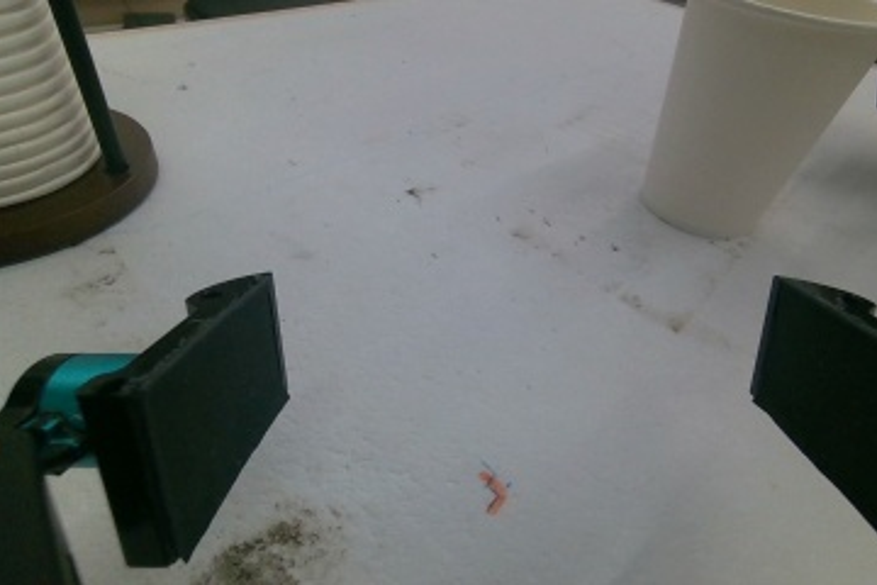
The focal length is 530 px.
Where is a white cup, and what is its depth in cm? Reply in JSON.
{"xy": [773, 54], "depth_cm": 17.4}
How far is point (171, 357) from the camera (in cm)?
6.5
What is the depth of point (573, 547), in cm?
12.3
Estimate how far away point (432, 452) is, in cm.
13.8
